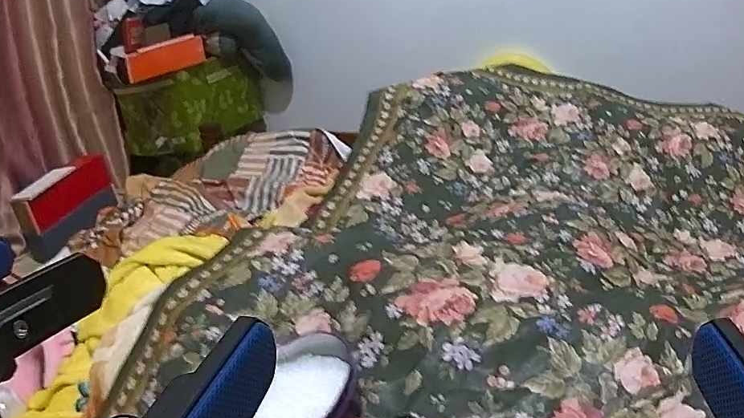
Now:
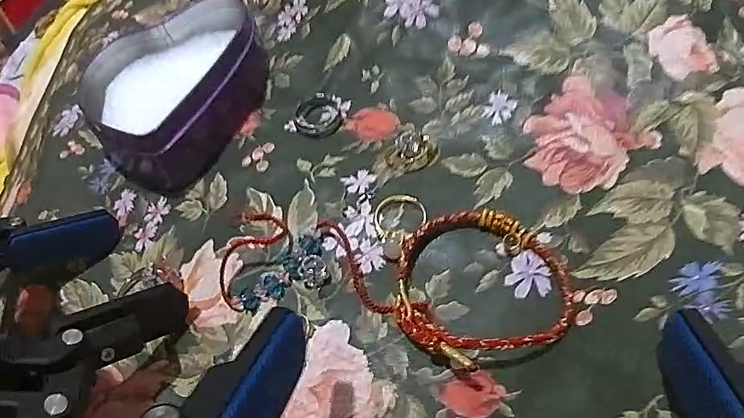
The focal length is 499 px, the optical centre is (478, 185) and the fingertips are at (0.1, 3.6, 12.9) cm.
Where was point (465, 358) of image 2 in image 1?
out of view
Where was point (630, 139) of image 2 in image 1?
out of view
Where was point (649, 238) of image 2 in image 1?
out of view
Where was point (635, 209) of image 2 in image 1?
out of view
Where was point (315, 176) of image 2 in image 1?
out of view
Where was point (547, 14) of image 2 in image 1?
[550, 357]
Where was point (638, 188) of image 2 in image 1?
out of view
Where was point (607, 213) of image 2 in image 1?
out of view
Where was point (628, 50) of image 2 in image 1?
[602, 378]
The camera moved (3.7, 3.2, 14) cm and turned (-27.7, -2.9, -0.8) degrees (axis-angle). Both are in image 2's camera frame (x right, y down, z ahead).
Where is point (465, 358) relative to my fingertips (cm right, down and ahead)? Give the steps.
Same point in image 1: out of view, so can't triangulate
Depth by eye ~ 13.1 cm
Right of the camera ~ -0.4 cm
Down from the camera ~ 4.8 cm
Offset = (right, down, depth) - fingertips = (-0.4, 4.8, 13.1) - (0.1, 3.6, 12.9) = (-0.5, 1.2, 0.2) cm
If I closed now, would that point be between the fingertips? maybe
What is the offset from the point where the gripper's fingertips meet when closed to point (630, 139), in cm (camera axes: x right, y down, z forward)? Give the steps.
Same point in image 1: out of view, so can't triangulate
Depth by eye ~ 19.0 cm
Right of the camera ~ 6.0 cm
Down from the camera ~ -1.8 cm
Offset = (right, down, depth) - fingertips = (6.0, -1.8, 19.0) - (0.1, 3.6, 12.9) = (5.9, -5.4, 6.1) cm
If I closed now, would that point be between the fingertips? no
